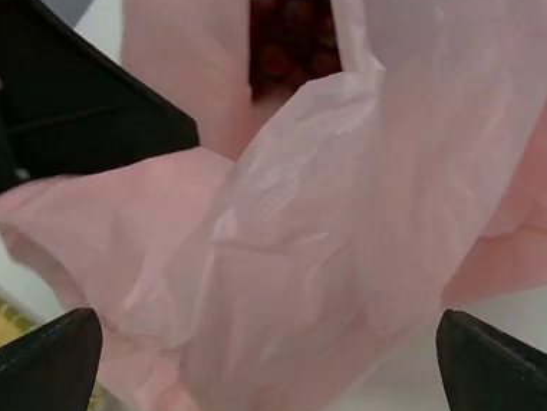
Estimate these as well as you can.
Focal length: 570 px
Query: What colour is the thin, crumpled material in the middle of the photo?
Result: Pale pink
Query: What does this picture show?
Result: A close view of a crumpled, thin bag-like material with dark red things visible in its opening, and dark gripper parts at the edges of the photo.
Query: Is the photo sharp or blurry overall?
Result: Blurry
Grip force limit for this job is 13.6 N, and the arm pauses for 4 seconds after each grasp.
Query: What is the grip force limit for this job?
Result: The grip force limit is 13.6 N.
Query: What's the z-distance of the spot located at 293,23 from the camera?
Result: roughly 36.2 cm
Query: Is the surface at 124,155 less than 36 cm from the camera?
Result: yep
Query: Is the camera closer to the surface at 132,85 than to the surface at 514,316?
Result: yep
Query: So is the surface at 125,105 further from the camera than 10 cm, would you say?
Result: yep
